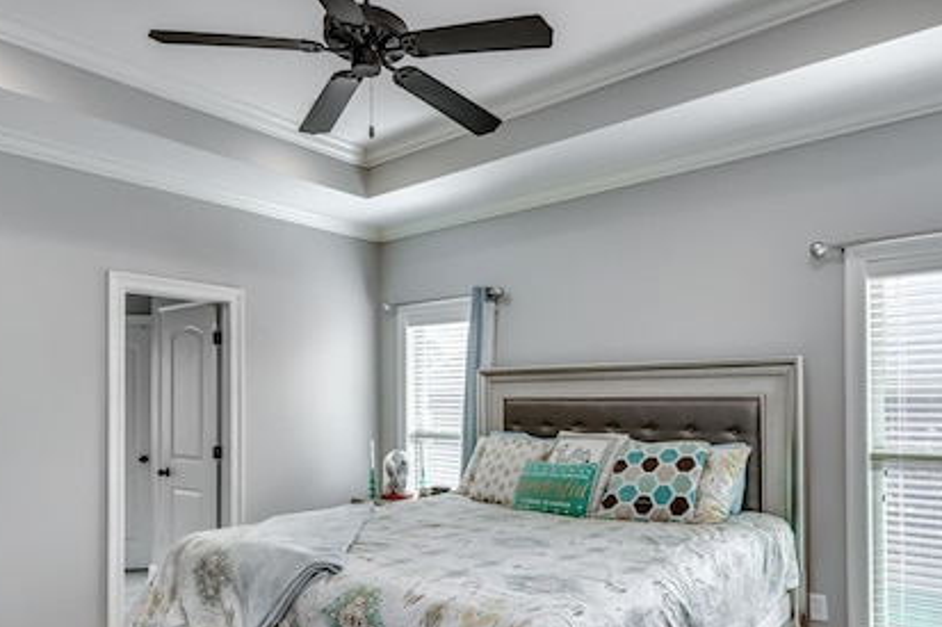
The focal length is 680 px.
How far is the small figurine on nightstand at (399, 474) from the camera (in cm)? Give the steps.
Edge pixels: (396, 448), (396, 499)
True size ≈ 34.4 cm
Size in pixels = 499 − 448 = 51 px
Depth = focal length × true size / size in pixels = 680 × 34.4 / 51 = 458.7 cm
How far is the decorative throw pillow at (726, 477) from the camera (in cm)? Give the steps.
Edge pixels: (730, 443), (715, 522)
True size ≈ 35.5 cm
Size in pixels = √((730 − 715)² + (522 − 443)²) = 80 px
Depth = focal length × true size / size in pixels = 680 × 35.5 / 80 = 301.8 cm
